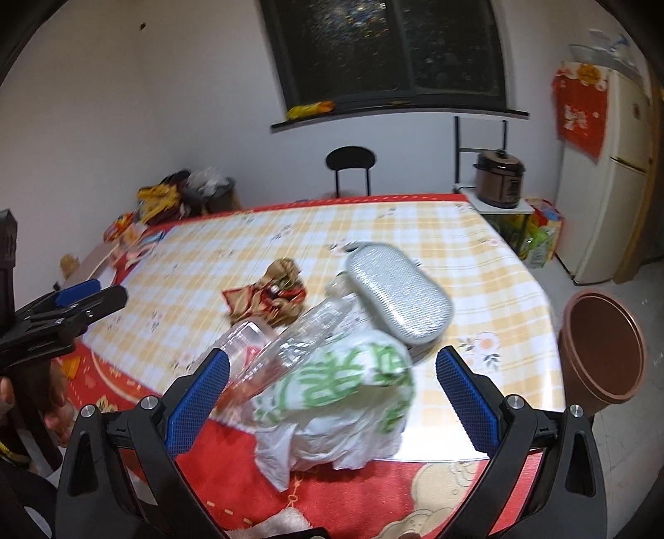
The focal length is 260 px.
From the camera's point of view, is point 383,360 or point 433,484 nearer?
point 383,360

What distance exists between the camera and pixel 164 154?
4.259 feet

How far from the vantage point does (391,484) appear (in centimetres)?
20.2

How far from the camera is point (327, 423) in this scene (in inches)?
6.14

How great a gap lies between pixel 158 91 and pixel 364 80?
1326mm

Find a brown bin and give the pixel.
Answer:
(602, 352)

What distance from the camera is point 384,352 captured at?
0.158 meters

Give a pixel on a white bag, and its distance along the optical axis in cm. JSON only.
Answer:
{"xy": [340, 385], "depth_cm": 14.5}

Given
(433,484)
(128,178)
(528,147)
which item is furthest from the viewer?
(528,147)

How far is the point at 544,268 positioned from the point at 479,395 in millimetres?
1819

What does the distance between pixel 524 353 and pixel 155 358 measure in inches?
24.36

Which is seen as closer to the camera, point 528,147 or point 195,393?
point 195,393

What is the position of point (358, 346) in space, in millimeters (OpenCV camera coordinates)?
(18, 46, 161)

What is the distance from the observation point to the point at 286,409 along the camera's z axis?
15.2 cm

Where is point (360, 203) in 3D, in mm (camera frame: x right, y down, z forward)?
(84, -201, 689)

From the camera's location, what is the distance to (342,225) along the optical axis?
0.617 meters

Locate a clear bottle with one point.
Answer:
[306,328]

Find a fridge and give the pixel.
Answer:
(609, 174)

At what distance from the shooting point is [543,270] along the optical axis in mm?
1248

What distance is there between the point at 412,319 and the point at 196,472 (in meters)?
0.356

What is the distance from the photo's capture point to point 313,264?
20.42 inches
